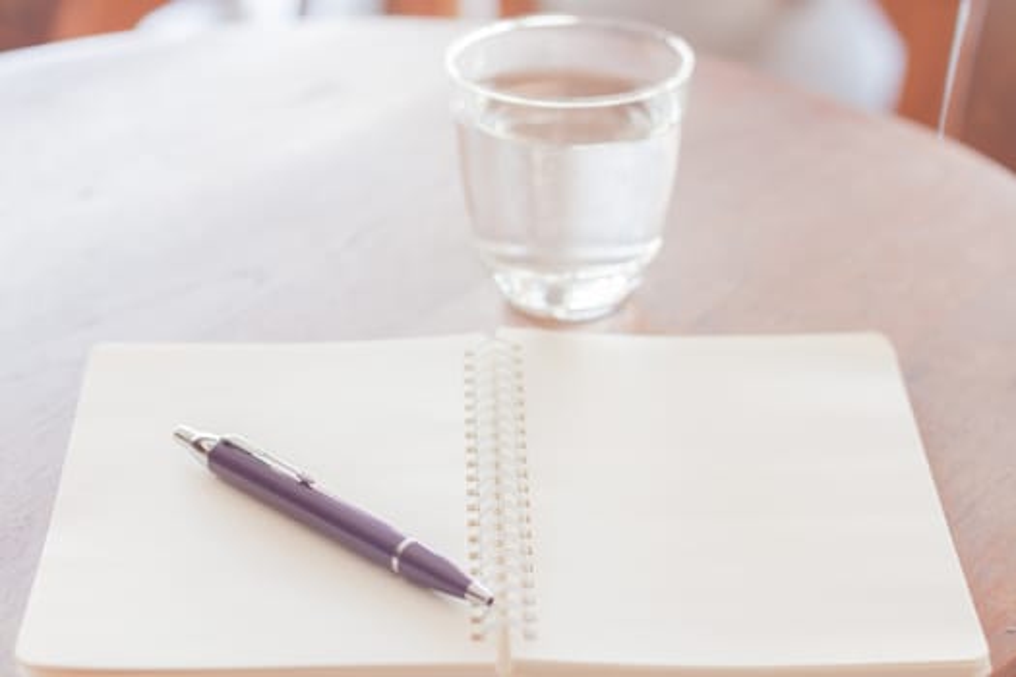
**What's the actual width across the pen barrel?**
1.2 cm

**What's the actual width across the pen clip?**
0.3 cm

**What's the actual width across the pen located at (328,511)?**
1.1 cm

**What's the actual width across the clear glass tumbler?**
8.2 cm

